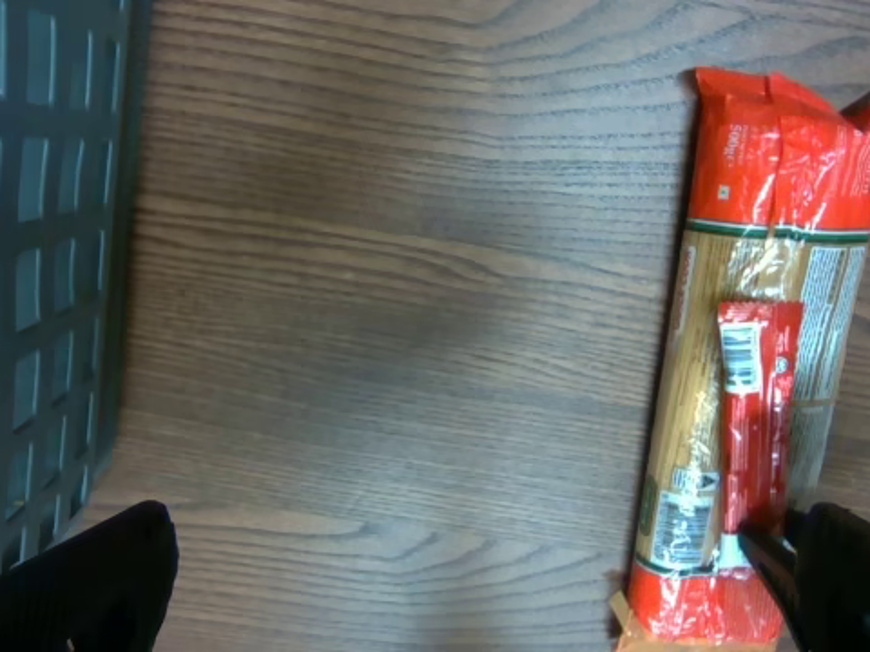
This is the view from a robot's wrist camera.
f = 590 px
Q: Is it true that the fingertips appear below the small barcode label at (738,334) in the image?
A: yes
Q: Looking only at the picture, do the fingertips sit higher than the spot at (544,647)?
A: yes
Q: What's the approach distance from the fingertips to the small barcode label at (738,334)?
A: 0.171 metres
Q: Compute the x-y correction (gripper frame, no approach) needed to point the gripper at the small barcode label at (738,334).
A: right: 0.120 metres, down: 0.049 metres
